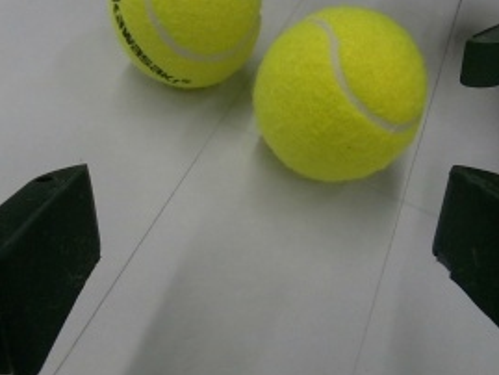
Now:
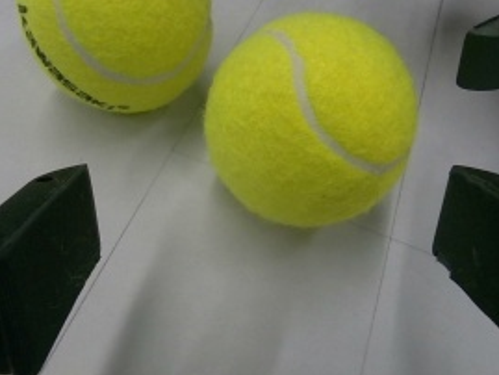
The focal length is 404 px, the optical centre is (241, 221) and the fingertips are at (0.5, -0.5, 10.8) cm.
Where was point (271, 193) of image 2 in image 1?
[307, 145]
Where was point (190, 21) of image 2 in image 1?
[246, 12]
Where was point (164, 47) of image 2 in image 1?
[225, 31]
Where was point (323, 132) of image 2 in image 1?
[351, 94]
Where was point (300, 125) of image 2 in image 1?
[333, 87]
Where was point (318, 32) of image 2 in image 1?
[350, 19]
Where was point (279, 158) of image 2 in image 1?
[316, 114]
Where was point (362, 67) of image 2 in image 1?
[383, 46]
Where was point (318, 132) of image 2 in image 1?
[347, 94]
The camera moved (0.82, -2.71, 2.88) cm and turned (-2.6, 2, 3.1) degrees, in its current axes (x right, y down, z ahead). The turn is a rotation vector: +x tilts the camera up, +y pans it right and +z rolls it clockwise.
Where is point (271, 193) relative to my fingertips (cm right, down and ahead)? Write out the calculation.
In image 1: (307, 145)
Lens distortion: small
Corrected for the turn = (307, 145) rotated by (2.6, -2, -3.1) degrees = (288, 123)
Disparity in y = 123 - 193 = -70 px
Pixels from centre = 123 - 221 = -98 px
Depth = (focal length × move down - pixels from centre × move ahead) / disparity = (404 × (-2.71) - (-98) × 2.88) / (-70) = (-1094.84 - (-282.24)) / (-70) = -812.6 / (-70) = 11.6 cm
Right of the camera = (x - centre x) × depth / focal length = (271 - 241) × 11.6 / 404 = 0.9 cm
Down from the camera = (y - centre y) × depth / focal length = (193 - 221) × 11.6 / 404 = -0.8 cm
Offset = (right, down, depth) - fingertips = (0.9, -0.8, 11.6) - (0.5, -0.5, 10.8) = (0.4, -0.3, 0.8) cm
Between the fingers? maybe
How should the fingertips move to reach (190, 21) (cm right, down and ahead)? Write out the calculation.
In image 1: (246, 12)
Lens distortion: small
Corrected for the turn = (246, 12) rotated by (2.6, -2, -3.1) degrees = (220, -12)
Disparity in y = -12 - 21 = -33 px
Pixels from centre = -12 - 221 = -233 px
Depth = (focal length × move down - pixels from centre × move ahead) / disparity = (404 × (-2.71) - (-233) × 2.88) / (-33) = (-1094.84 - (-671.04)) / (-33) = -423.8 / (-33) = 12.8 cm
Right of the camera = (x - centre x) × depth / focal length = (190 - 241) × 12.8 / 404 = -1.6 cm
Down from the camera = (y - centre y) × depth / focal length = (21 - 221) × 12.8 / 404 = -6.3 cm
Offset = (right, down, depth) - fingertips = (-1.6, -6.3, 12.8) - (0.5, -0.5, 10.8) = (-2.1, -5.8, 2.0) cm
Between the fingers? no
